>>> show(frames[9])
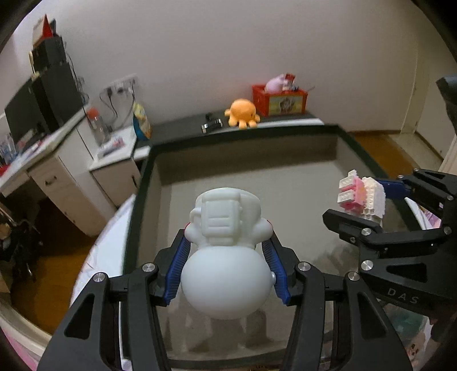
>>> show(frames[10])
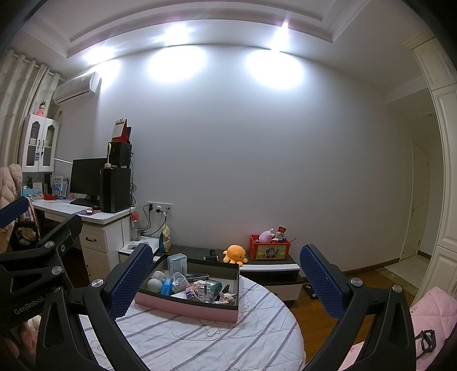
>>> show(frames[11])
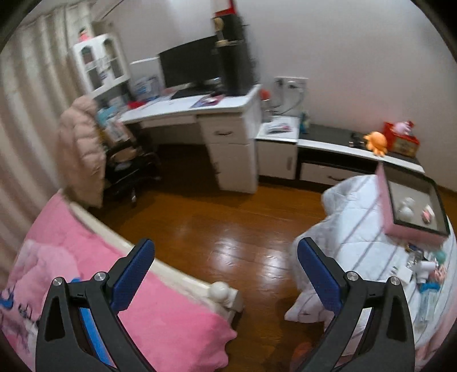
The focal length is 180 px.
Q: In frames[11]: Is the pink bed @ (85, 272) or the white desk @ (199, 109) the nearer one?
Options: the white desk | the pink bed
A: the pink bed
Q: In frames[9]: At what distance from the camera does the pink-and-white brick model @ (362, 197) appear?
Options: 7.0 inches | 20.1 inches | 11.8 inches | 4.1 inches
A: 4.1 inches
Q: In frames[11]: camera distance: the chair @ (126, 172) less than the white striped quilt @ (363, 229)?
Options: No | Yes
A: No
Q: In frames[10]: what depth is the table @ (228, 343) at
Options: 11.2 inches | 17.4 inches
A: 11.2 inches
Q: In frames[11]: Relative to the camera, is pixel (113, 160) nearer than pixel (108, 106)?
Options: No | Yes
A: Yes
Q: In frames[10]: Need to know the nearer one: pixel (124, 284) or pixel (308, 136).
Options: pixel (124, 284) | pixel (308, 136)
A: pixel (124, 284)
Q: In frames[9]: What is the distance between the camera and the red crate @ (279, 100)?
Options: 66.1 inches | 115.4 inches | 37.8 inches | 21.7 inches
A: 37.8 inches
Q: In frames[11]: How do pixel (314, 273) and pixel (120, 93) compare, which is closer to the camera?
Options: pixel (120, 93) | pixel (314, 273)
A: pixel (314, 273)
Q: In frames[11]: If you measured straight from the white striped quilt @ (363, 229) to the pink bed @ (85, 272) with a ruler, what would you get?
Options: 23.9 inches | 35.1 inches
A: 35.1 inches
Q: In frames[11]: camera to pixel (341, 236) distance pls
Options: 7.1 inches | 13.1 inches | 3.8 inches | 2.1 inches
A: 13.1 inches
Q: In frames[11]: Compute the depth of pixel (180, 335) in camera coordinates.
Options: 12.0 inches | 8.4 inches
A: 12.0 inches
